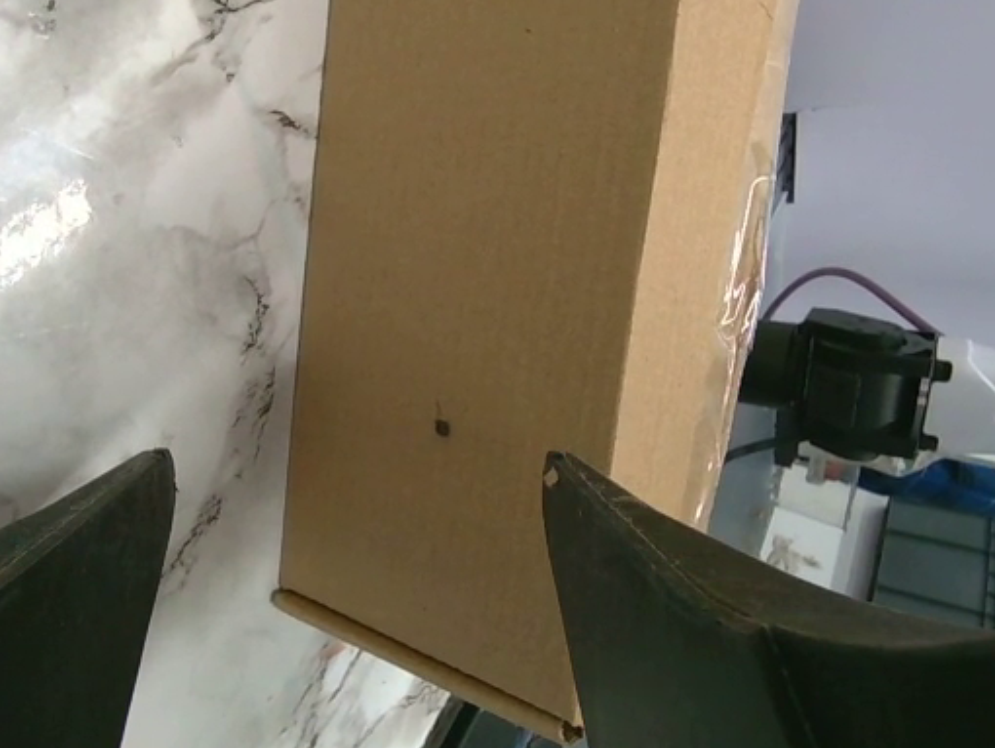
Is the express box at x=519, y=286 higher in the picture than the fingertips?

Yes

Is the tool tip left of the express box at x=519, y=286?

Yes

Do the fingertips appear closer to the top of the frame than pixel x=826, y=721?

Yes

